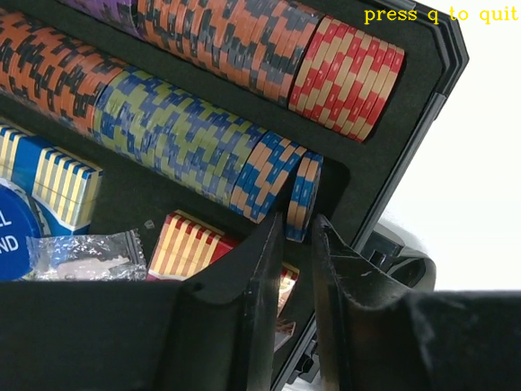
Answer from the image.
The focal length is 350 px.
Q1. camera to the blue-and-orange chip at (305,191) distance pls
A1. Around 138 millimeters

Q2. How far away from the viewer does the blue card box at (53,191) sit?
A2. Around 165 millimeters

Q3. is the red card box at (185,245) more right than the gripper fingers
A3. No

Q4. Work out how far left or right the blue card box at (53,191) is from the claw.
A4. Left: 114 millimeters

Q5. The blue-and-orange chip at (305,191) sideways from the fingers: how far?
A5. Right: 4 millimeters

